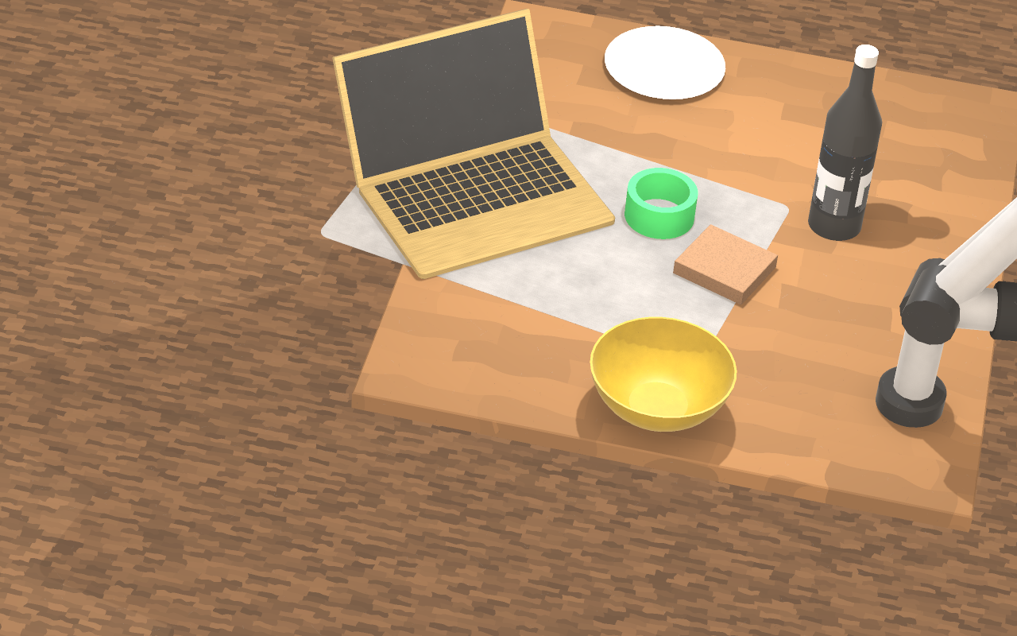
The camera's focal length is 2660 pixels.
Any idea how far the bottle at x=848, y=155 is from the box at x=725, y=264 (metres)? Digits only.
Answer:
0.22
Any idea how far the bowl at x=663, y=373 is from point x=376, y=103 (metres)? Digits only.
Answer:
0.58
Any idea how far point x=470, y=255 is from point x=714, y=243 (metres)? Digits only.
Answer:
0.34
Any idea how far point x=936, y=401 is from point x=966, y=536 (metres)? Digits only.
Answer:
0.82
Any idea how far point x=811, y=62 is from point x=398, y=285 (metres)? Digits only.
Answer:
0.82
